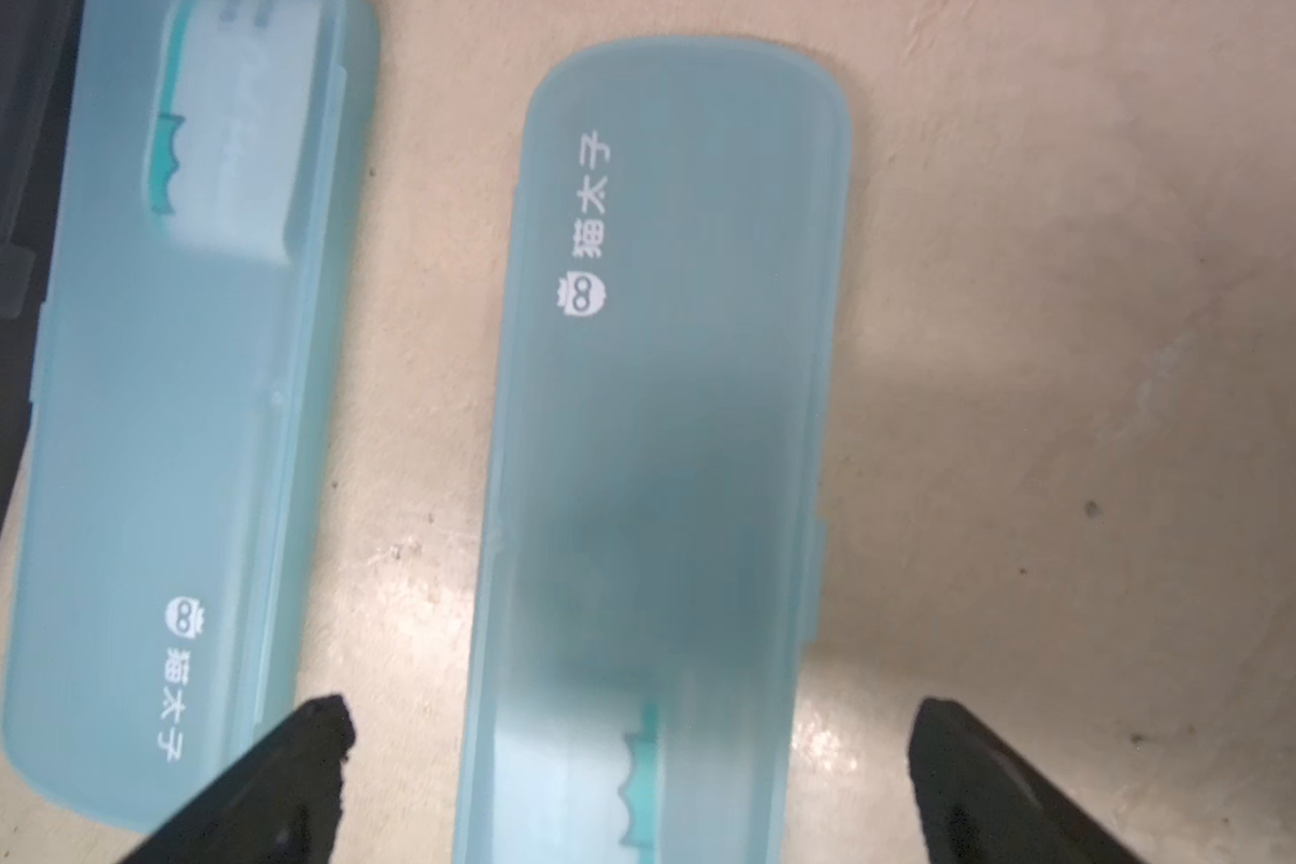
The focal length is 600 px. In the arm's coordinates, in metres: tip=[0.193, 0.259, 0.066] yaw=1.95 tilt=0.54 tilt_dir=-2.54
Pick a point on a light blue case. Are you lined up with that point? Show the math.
Light blue case: pixel (653, 535)
Spot straight below the gripper: (655, 654)
Error right in the image ≈ -0.001 m
Error up in the image ≈ 0.025 m
Image right, in the arm's axes = (cos(yaw), sin(yaw)) = (cos(1.95), sin(1.95)) = (-0.370, 0.929)
Image up, in the arm's axes = (-sin(yaw), cos(yaw)) = (-0.929, -0.370)
Move = error right · image right + error up · image up = -0.001 · (-0.370, 0.929) + 0.025 · (-0.929, -0.370) = (-0.023, -0.010) m
Goal = tip + move = (0.193, 0.259) + (-0.023, -0.010) = (0.170, 0.249) m
Distance to move = √((-0.023)² + (-0.010)²) = 0.025 m
Lined up (within 0.02 m)? 0.025 ≥ 0.02, so no
